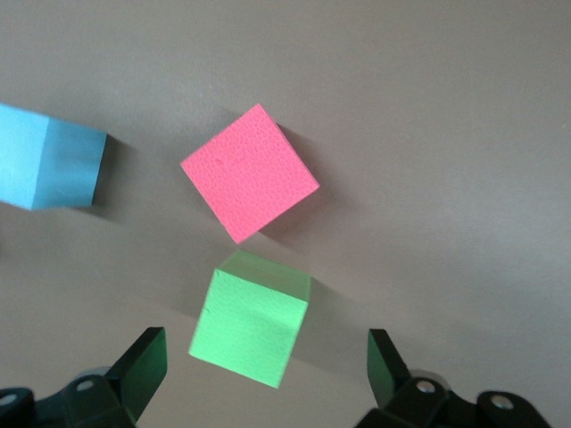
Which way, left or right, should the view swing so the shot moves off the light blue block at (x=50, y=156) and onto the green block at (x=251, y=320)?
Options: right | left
right
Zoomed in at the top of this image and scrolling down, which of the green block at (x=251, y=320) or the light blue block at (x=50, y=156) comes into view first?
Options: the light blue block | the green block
the light blue block
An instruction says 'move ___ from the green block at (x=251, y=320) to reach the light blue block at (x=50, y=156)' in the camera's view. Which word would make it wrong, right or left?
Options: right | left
right
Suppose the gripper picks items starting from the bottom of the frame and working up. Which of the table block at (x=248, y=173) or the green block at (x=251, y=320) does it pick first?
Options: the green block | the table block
the green block
